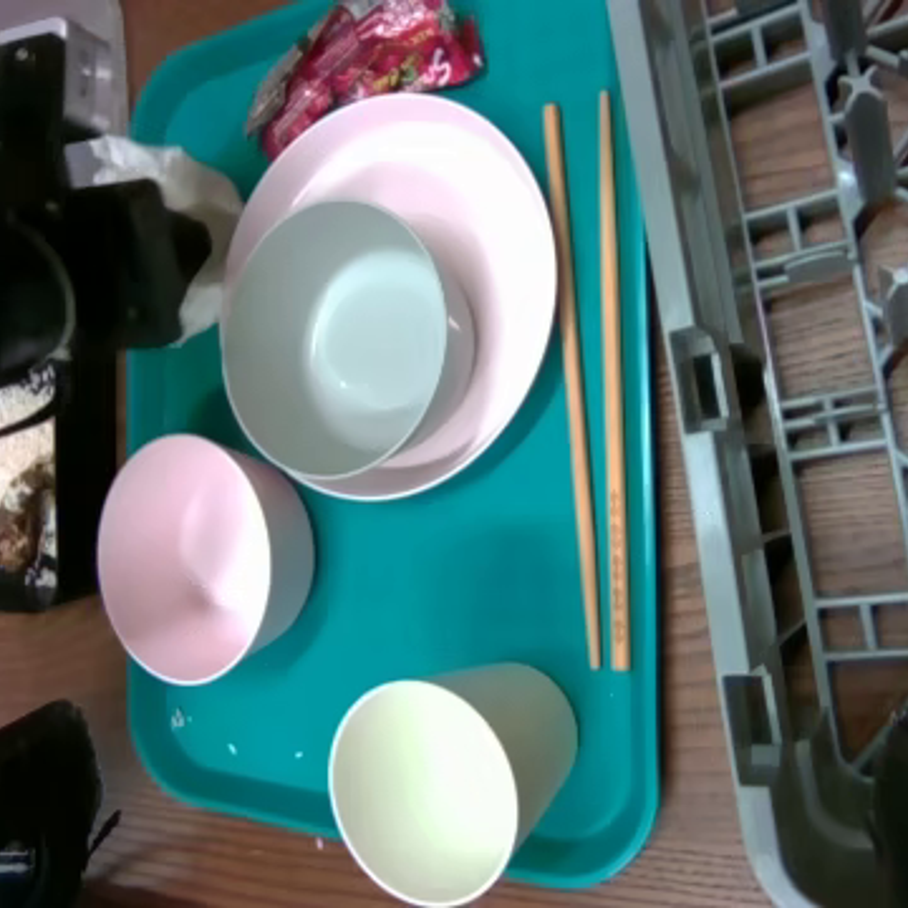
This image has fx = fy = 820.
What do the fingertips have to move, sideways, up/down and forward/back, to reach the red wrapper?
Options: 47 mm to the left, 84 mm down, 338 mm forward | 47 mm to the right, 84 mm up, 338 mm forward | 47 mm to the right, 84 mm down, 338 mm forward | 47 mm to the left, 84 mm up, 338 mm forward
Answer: 47 mm to the left, 84 mm up, 338 mm forward
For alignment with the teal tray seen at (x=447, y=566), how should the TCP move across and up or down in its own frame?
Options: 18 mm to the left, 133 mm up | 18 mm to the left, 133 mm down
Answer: 18 mm to the left, 133 mm down
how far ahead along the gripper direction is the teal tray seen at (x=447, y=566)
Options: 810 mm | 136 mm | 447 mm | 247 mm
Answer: 247 mm
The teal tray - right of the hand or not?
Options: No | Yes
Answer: No
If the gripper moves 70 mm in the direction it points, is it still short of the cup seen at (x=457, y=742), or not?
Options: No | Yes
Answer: Yes
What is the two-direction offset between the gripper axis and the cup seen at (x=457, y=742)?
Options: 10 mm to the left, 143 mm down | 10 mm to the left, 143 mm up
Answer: 10 mm to the left, 143 mm down
